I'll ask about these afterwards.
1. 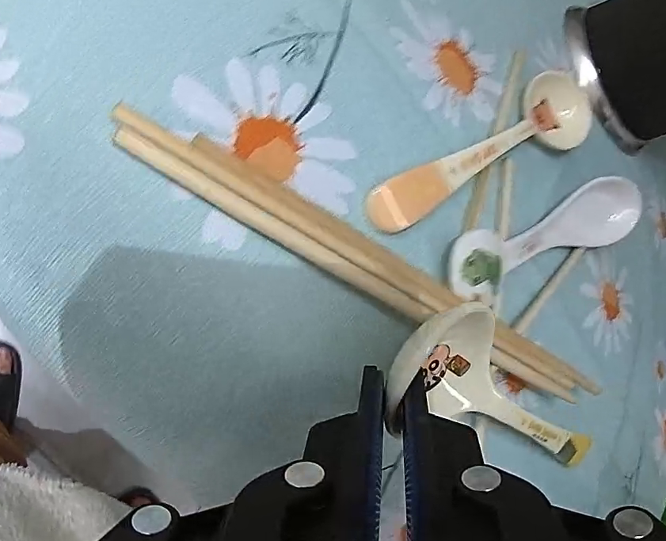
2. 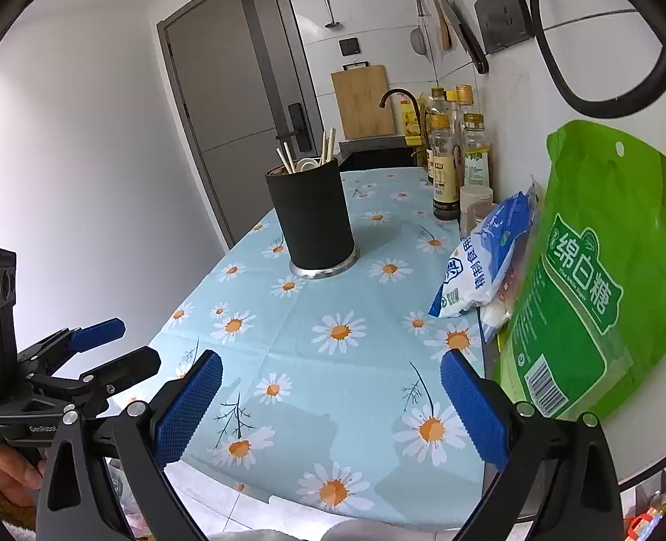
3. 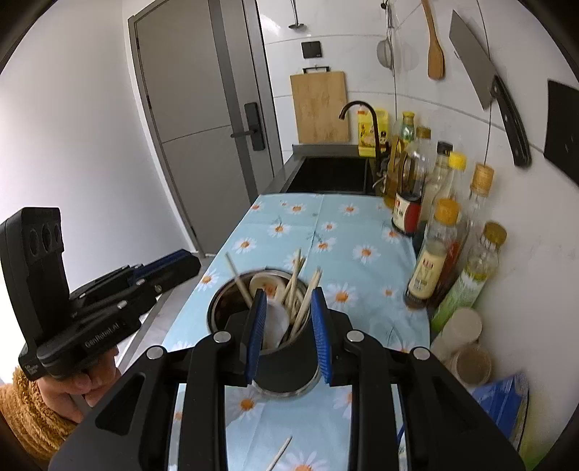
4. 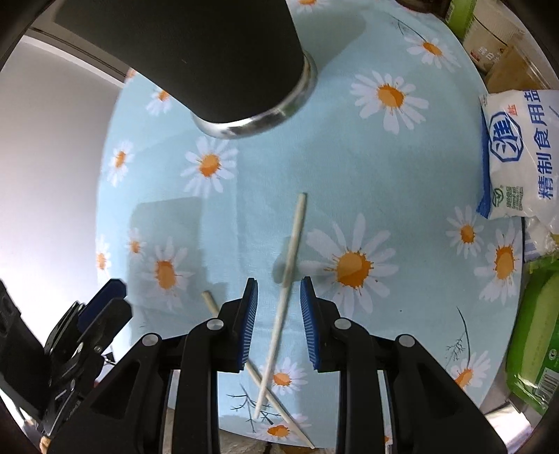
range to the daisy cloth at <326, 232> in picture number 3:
541 mm
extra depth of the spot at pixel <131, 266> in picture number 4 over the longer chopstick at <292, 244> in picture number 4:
46 mm
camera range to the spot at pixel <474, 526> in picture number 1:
71 mm
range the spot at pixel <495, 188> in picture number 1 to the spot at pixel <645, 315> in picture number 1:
164 mm
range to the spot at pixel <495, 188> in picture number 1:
195 mm
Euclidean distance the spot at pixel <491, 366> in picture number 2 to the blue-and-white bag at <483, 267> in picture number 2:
110 mm
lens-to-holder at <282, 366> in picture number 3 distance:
187 mm
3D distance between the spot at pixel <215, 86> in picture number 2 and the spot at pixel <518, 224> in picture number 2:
1698 mm
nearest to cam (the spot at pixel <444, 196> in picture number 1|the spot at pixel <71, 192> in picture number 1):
The spot at pixel <71, 192> in picture number 1
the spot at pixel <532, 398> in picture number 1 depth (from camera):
189 mm
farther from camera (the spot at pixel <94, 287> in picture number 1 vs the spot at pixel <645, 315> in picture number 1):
The spot at pixel <645, 315> in picture number 1
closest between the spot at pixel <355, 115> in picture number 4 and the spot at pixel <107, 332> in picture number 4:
The spot at pixel <107, 332> in picture number 4
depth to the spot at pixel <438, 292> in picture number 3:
305 mm
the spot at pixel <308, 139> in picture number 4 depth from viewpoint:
140 mm
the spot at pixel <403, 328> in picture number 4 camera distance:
118 mm
